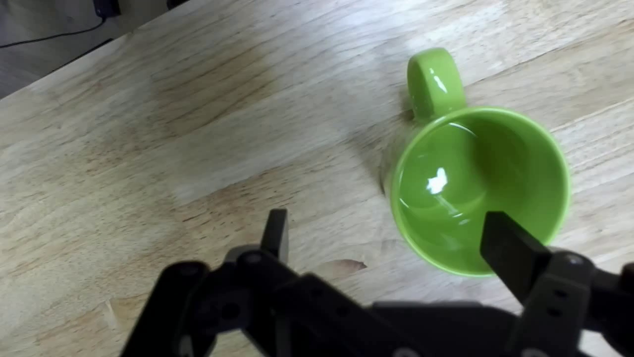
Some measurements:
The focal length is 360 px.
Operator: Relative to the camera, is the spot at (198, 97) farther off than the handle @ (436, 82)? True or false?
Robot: true
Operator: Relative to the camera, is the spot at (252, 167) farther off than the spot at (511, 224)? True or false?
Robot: true
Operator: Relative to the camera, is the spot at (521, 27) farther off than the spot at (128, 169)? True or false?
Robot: false
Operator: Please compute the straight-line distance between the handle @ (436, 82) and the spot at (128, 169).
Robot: 24.8 centimetres
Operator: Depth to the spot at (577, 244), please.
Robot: 27.1 centimetres
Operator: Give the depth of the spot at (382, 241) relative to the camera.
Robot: 28.7 centimetres
